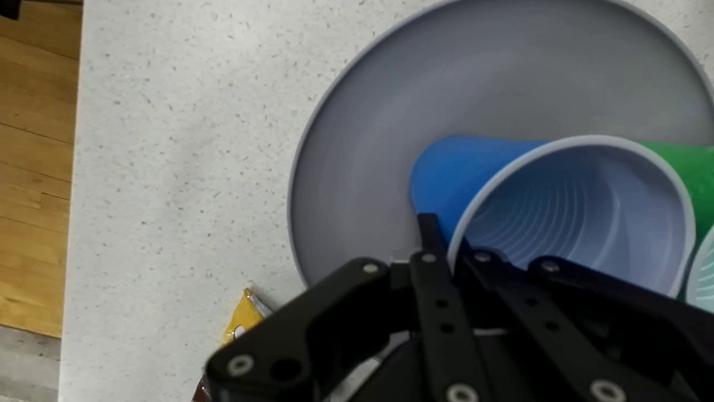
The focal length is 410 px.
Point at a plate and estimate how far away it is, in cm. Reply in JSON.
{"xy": [351, 196], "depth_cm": 26.0}
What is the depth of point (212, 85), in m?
0.239
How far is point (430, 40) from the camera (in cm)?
22.2
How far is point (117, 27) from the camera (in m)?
0.227
